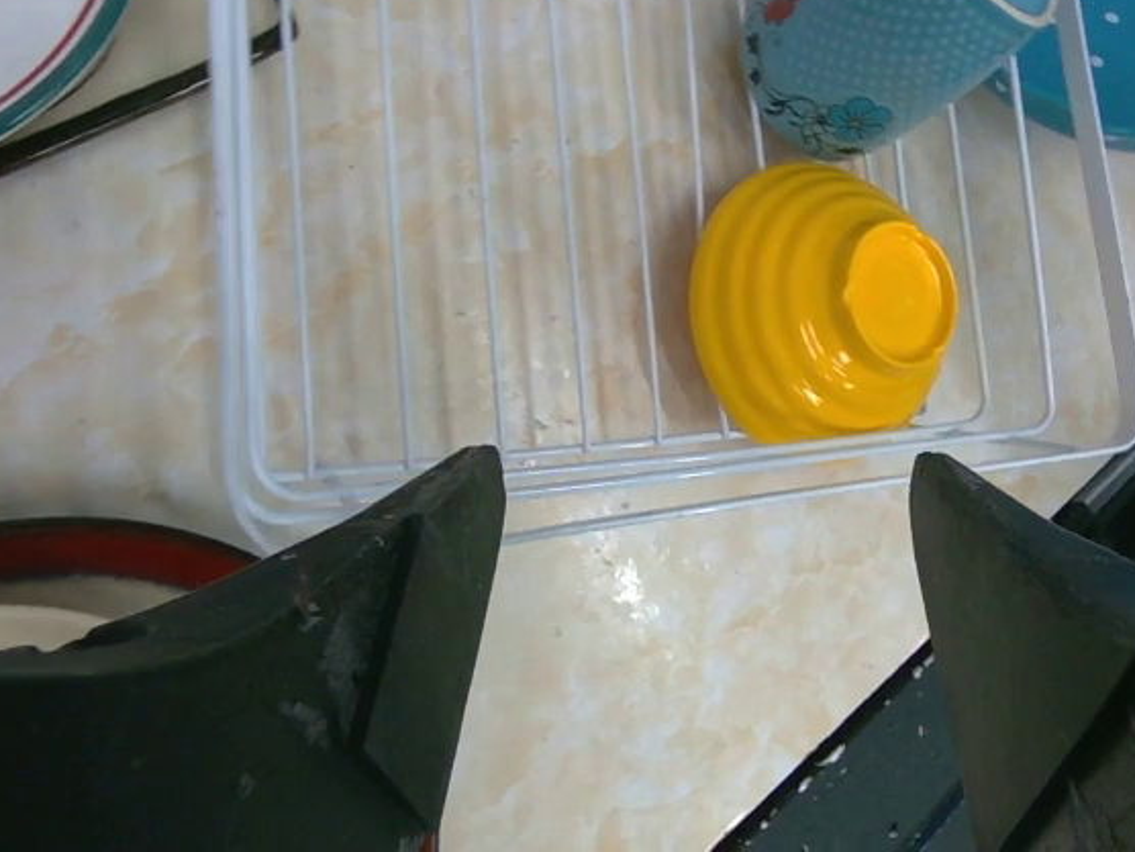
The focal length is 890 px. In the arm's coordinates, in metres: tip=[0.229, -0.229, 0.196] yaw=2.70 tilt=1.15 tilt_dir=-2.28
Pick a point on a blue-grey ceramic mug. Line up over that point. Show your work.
Blue-grey ceramic mug: pixel (880, 29)
Going straight down, the gripper lands at: (431, 512)
Offset right in the image ≈ 0.121 m
Offset up in the image ≈ 0.168 m
Image right, in the arm's axes = (cos(yaw), sin(yaw)) = (cos(2.70), sin(2.70)) = (-0.904, 0.427)
Image up, in the arm's axes = (-sin(yaw), cos(yaw)) = (-0.427, -0.904)
Move = offset right * image right + offset up * image up = 0.121 * (-0.904, 0.427) + 0.168 * (-0.427, -0.904) = (-0.181, -0.100) m
Goal = tip + move = (0.229, -0.229) + (-0.181, -0.100) = (0.048, -0.329) m
Length of the move = sqrt((-0.181)^2 + (-0.100)^2) = 0.207 m
Already lined up (within 0.02 m)? 0.207 >= 0.02, so no
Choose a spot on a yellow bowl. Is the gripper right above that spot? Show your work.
Yellow bowl: pixel (821, 270)
Going straight down, the gripper lands at: (431, 512)
Offset right in the image ≈ 0.115 m
Offset up in the image ≈ 0.086 m
Image right, in the arm's axes = (cos(yaw), sin(yaw)) = (cos(2.70), sin(2.70)) = (-0.904, 0.427)
Image up, in the arm's axes = (-sin(yaw), cos(yaw)) = (-0.427, -0.904)
Move = offset right * image right + offset up * image up = 0.115 * (-0.904, 0.427) + 0.086 * (-0.427, -0.904) = (-0.141, -0.029) m
Goal = tip + move = (0.229, -0.229) + (-0.141, -0.029) = (0.088, -0.258) m
Length of the move = sqrt((-0.141)^2 + (-0.029)^2) = 0.144 m
Lined up (within 0.02 m)? 0.144 >= 0.02, so no
